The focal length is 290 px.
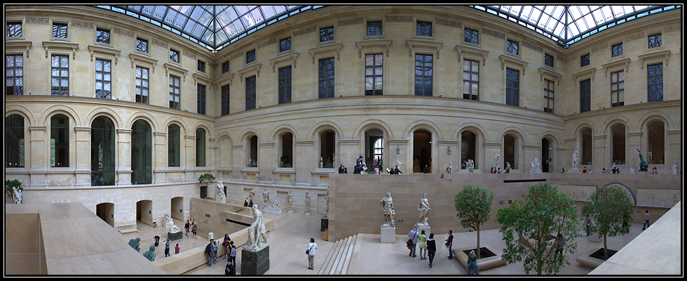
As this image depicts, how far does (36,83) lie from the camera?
2388 centimetres

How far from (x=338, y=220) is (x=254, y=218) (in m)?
5.72

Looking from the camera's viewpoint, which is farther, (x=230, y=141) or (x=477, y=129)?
(x=230, y=141)

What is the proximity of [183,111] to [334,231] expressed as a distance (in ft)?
71.9

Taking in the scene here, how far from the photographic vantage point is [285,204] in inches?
1024

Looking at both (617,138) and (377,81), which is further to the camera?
(617,138)

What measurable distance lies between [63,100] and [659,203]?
44.0 meters

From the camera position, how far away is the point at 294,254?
15.1 m

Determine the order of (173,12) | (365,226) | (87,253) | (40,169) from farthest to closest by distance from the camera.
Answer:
1. (173,12)
2. (40,169)
3. (365,226)
4. (87,253)

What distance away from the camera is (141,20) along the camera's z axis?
26.8 metres

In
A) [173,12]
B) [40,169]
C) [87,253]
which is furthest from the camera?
[173,12]

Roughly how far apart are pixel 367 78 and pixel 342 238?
43.8ft

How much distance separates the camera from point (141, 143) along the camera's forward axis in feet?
89.5

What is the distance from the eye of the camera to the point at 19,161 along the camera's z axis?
2375 centimetres

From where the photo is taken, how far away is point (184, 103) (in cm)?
3036

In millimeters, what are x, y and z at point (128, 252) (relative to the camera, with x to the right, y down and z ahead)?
(-3509, 1826, 4754)

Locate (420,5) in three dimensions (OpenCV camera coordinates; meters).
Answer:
(6.29, -10.91, 23.66)

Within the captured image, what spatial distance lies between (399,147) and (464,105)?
22.1 ft

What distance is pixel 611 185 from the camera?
793 inches

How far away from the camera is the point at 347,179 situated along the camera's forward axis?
17.2 meters

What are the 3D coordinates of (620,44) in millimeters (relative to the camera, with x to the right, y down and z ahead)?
(25879, -8932, 27172)

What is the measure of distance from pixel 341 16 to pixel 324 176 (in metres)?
13.6

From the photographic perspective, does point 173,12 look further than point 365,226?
Yes
